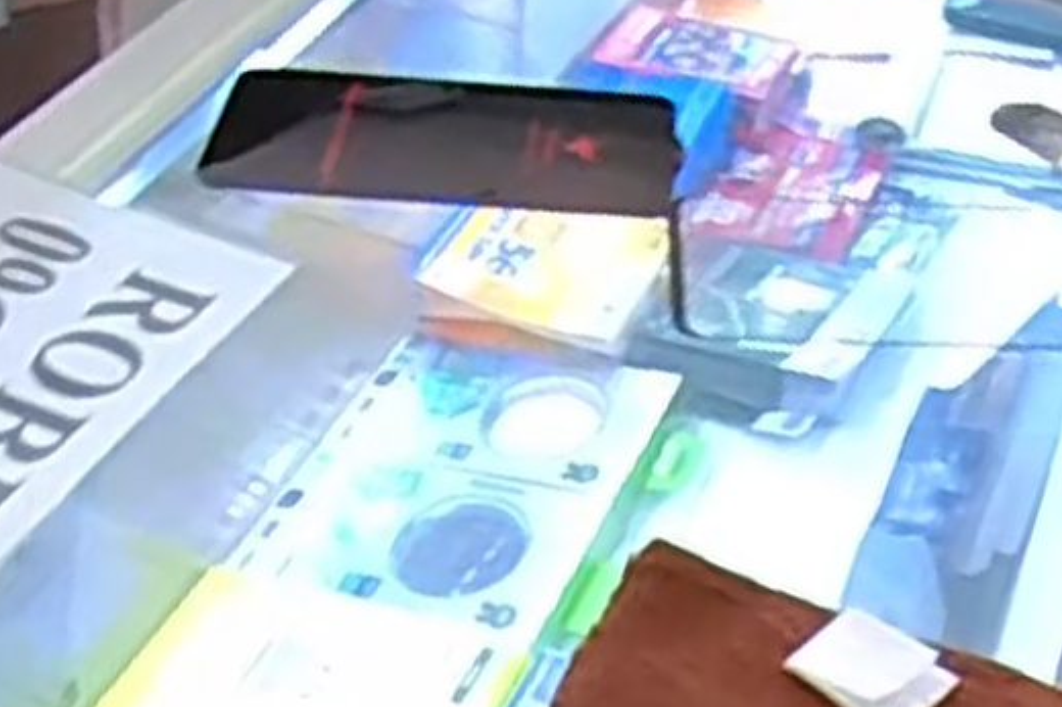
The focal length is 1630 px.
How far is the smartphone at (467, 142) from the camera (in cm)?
55.8
